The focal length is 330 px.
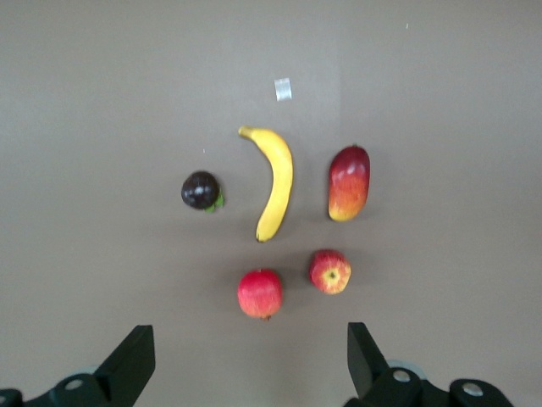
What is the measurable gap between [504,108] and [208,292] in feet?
1.93

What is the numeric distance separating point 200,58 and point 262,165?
0.20 m

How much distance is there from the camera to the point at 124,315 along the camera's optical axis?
1.984 ft

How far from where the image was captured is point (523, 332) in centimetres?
60.1

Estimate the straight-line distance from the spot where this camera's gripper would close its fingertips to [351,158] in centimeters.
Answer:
38.2

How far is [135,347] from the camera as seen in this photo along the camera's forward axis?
0.427 ft

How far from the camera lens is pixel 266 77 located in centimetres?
52.3

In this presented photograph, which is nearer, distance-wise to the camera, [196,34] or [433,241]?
[196,34]

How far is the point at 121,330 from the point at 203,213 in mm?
278

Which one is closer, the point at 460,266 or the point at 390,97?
the point at 390,97

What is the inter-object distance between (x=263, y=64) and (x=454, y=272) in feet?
1.59

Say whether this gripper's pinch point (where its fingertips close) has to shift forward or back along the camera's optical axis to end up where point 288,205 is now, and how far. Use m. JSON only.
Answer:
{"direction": "forward", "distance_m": 0.398}

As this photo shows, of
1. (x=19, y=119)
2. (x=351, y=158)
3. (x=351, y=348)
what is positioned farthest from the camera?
(x=19, y=119)

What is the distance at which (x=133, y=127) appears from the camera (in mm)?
539

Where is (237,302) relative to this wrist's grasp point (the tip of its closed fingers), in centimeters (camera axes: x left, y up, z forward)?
(5.5, -11.1, 43.3)

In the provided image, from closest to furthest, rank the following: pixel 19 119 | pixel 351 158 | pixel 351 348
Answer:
pixel 351 348, pixel 351 158, pixel 19 119

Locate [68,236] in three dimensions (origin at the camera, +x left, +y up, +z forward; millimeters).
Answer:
(364, -51, 576)

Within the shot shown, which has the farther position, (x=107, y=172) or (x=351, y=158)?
(x=107, y=172)

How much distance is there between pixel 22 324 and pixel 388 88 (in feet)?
2.55

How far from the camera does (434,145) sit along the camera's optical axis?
54.0 centimetres

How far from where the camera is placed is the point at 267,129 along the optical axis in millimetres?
537

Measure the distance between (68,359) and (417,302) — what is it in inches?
26.23

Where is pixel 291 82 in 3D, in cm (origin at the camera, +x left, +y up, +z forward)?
(-2.9, 19.9, 52.4)

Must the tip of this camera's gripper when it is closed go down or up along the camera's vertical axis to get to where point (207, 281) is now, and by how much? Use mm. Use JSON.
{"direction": "down", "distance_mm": 70}

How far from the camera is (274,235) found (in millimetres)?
572

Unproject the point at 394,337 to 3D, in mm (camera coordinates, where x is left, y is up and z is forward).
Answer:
(-224, -241, 606)

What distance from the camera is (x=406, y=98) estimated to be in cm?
52.7
